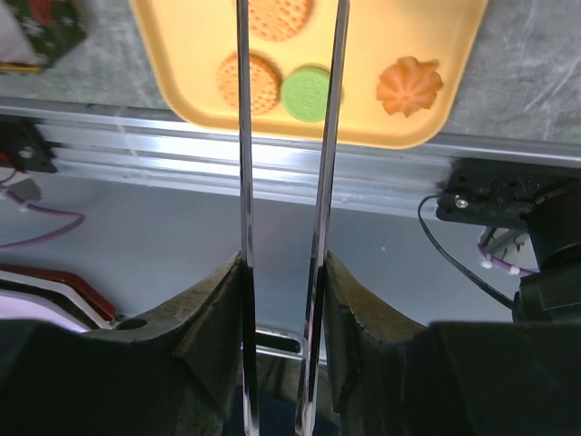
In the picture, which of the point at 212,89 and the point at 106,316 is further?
the point at 106,316

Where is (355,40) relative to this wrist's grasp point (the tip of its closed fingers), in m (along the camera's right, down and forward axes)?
(0.044, -0.135, 0.087)

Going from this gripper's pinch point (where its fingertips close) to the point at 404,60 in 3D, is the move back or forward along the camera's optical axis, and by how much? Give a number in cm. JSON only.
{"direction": "forward", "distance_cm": 8.9}

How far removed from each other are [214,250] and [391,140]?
0.928 ft

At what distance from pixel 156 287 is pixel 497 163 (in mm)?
533

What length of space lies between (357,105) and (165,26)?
151mm

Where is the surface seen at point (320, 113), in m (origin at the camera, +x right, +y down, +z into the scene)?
(0.018, -0.079, 0.276)

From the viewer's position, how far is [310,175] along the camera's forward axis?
1.116 ft

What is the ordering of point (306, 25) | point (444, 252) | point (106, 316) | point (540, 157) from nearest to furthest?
point (306, 25), point (540, 157), point (444, 252), point (106, 316)

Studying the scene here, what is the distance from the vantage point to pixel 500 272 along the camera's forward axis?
1.279ft

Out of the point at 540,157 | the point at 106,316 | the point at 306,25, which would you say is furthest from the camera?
the point at 106,316

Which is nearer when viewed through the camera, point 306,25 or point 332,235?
point 306,25

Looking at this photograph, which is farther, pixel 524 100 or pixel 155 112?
pixel 155 112

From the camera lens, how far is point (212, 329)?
0.083m

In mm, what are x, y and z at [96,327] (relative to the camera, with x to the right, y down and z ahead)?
(-394, 219, 696)

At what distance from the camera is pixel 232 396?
10.1 cm

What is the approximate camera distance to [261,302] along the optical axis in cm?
56.3

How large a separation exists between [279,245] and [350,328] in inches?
14.32

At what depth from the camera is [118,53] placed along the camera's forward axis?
0.283 metres

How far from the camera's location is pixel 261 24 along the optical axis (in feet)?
0.757

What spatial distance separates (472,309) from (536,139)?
0.847ft

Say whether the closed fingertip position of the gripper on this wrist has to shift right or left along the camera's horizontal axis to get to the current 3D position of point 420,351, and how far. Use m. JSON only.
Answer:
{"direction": "right", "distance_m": 0.017}

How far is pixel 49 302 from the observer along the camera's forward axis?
59.7 cm

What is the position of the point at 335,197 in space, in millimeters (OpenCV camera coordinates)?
(38, -18, 355)

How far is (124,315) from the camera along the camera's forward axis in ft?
2.446

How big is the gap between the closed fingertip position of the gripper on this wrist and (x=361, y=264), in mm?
296

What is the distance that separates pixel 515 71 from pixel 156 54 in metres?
0.253
